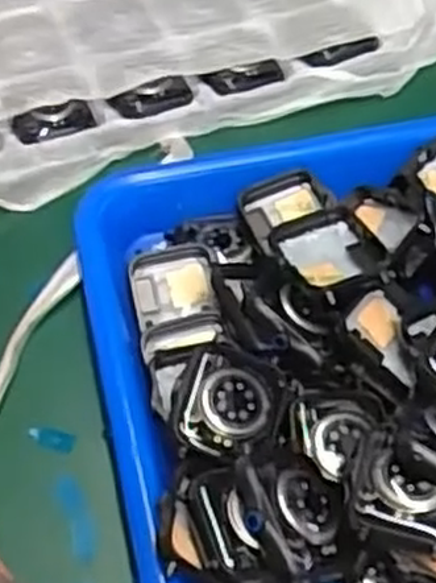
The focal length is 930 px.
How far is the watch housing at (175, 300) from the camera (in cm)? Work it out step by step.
Opposite edges: (159, 247), (177, 354)
Physical size ≈ 4.3 cm
Apparent size = √((177 - 159)² + (354 - 247)²) = 109 px
Distance from the camera = focal length · physical size / apparent size = 930 · 4.3 / 109 = 36.7 cm
